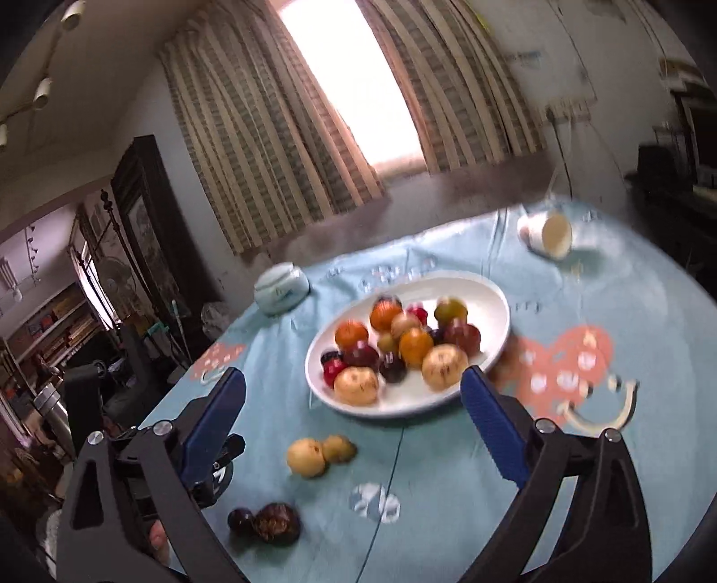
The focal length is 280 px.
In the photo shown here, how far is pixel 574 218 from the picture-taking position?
39.2 centimetres

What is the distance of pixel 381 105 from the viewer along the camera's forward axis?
3.003ft

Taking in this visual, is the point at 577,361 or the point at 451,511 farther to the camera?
the point at 577,361

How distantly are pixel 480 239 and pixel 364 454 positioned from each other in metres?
0.460

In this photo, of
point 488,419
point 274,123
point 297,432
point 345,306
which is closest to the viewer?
point 488,419

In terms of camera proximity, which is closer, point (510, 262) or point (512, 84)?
point (510, 262)

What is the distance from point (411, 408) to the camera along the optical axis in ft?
0.693

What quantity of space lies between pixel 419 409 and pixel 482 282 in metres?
0.202

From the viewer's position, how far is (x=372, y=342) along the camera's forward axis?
374 mm

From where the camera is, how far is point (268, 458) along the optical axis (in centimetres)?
25.7

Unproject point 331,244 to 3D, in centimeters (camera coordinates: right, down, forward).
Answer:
(-10.9, -23.1, 129.0)

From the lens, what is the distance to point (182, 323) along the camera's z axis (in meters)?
1.604

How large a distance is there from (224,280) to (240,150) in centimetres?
82.8

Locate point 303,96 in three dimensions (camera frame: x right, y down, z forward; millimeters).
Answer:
(-203, -771, 870)

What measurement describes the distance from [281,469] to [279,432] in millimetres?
57

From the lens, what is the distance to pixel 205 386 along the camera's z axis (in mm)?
444

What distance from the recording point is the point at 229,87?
961mm

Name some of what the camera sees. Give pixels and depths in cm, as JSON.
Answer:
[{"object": "paper cup", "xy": [549, 234], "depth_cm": 33.4}, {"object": "white oval plate", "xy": [492, 295], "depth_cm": 30.8}, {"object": "lidded ceramic jar", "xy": [281, 285], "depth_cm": 60.6}]
